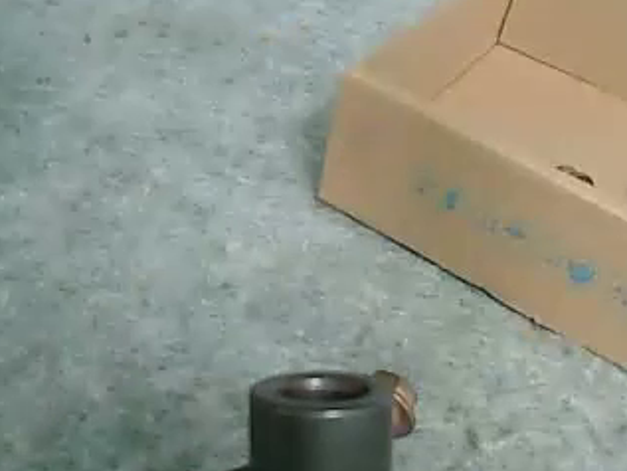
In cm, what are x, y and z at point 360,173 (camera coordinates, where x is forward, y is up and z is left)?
(28.7, 2.0, -1.5)

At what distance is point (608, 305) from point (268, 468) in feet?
0.567

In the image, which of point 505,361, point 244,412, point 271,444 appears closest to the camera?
point 271,444

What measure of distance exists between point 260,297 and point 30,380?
2.73 inches

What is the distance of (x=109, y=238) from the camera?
10.96 inches

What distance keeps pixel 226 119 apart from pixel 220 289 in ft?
0.282

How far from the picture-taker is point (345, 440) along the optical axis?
0.108 metres

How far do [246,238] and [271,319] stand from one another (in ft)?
0.114

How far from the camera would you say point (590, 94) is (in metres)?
0.380

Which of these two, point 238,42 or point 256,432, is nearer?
point 256,432

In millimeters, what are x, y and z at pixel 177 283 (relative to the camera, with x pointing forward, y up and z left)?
(268, -15, 41)

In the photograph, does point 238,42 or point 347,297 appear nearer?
point 347,297

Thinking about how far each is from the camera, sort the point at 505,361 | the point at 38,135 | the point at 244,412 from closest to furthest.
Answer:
the point at 244,412 < the point at 505,361 < the point at 38,135

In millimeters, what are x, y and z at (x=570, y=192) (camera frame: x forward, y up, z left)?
(246, 12, -71)

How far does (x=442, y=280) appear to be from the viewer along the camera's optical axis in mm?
286

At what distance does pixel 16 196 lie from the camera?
0.287 meters

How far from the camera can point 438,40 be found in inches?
12.83

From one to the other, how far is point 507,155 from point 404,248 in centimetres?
5.5

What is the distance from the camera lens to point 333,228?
29.7 cm

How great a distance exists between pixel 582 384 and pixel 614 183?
0.105 metres

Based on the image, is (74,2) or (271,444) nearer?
(271,444)

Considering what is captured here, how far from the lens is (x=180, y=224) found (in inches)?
11.31

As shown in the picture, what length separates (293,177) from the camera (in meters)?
0.314
